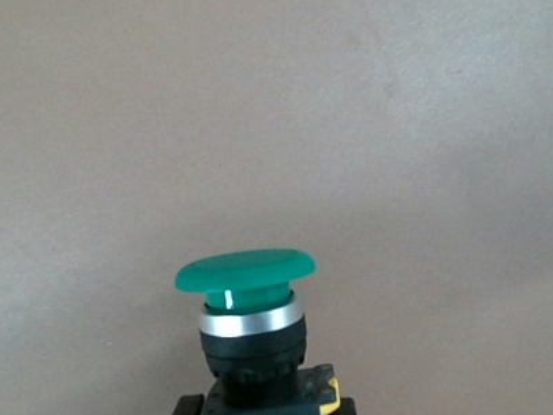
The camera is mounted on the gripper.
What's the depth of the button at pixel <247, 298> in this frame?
Its depth is about 14.4 centimeters.
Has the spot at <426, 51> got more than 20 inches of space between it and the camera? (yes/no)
no
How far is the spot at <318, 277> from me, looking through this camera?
I'd estimate 28.6 centimeters.
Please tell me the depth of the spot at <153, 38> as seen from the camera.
The spot at <153, 38> sits about 28.3 centimeters away.
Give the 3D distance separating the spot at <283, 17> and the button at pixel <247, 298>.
Somewhere around 18.1 centimeters.
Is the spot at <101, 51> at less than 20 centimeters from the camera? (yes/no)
no
